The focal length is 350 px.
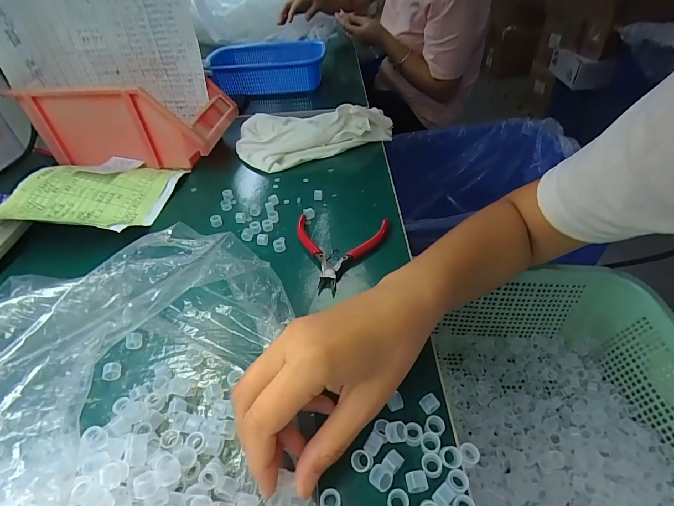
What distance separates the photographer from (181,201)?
1.488 ft

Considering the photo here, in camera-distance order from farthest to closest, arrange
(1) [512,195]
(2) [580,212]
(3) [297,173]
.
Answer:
1. (3) [297,173]
2. (1) [512,195]
3. (2) [580,212]

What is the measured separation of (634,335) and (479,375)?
0.167 metres

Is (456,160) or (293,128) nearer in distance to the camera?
(293,128)

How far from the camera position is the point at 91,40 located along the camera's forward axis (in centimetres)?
49.9

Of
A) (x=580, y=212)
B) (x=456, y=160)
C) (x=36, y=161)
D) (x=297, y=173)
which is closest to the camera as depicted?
(x=580, y=212)

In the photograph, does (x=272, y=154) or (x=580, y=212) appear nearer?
(x=580, y=212)

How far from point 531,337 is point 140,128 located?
559 millimetres

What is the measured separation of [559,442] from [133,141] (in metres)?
0.604

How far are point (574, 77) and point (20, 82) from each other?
6.815 feet

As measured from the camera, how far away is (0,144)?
0.540m

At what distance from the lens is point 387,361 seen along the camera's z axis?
0.208 m

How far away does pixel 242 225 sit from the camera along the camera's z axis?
0.411 meters

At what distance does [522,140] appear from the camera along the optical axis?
3.128 ft

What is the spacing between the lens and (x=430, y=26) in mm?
869

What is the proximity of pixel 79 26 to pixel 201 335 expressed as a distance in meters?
0.496

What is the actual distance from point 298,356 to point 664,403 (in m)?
0.370

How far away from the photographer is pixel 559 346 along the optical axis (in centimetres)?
41.9

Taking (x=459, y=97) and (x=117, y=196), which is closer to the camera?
(x=117, y=196)

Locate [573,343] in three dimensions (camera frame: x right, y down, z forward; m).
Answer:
(0.282, 0.108, 0.422)

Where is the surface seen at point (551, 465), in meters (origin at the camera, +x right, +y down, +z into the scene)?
(0.190, 0.189, 0.313)

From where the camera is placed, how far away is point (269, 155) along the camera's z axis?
50.4 cm

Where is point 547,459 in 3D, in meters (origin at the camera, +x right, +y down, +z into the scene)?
(0.189, 0.186, 0.317)
